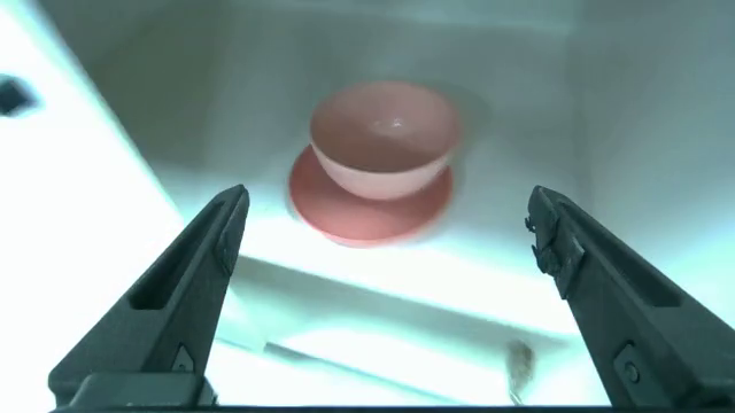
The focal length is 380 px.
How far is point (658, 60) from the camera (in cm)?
28.5
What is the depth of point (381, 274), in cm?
33.0
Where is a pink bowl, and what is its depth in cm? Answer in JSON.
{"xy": [386, 131], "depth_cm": 40.0}
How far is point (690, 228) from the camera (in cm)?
20.8
